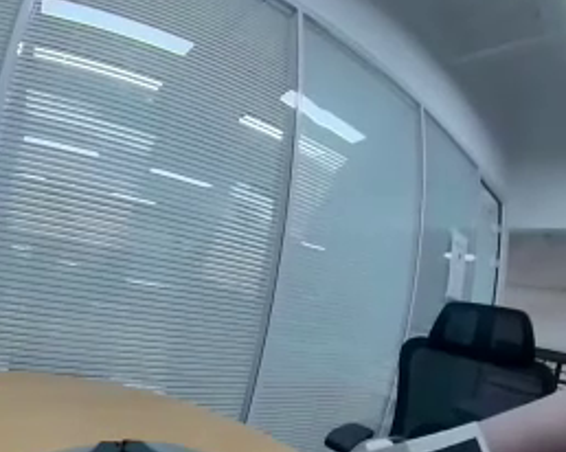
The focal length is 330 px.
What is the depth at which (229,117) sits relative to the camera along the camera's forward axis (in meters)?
1.298

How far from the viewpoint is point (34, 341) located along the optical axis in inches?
29.15

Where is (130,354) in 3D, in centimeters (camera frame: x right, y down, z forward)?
(-47.6, 42.4, 95.3)

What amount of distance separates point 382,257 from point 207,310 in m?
1.120

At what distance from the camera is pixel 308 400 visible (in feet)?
4.958

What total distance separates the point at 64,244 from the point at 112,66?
0.638 meters

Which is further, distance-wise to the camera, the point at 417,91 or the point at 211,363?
the point at 417,91

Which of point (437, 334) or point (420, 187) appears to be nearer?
point (437, 334)

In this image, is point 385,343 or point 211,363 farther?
point 385,343

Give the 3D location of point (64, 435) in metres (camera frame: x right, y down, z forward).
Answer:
(-0.359, 0.380, 0.425)

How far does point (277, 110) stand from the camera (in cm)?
147.6

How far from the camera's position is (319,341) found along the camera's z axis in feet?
5.106

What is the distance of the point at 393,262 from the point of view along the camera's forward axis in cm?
201.1

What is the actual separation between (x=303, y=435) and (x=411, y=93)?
2.139m

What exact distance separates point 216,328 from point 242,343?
0.477 feet

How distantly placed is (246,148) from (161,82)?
1.349ft

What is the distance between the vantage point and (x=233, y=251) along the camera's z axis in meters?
1.261

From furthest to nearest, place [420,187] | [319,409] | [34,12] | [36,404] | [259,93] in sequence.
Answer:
[420,187] → [319,409] → [259,93] → [34,12] → [36,404]

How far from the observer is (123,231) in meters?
0.973

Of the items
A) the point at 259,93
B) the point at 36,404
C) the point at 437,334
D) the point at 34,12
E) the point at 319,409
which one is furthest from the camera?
the point at 319,409

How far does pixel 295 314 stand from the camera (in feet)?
4.761

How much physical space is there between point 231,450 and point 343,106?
1649mm

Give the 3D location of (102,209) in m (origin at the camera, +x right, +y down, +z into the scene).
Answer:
(-0.546, -0.067, 0.929)
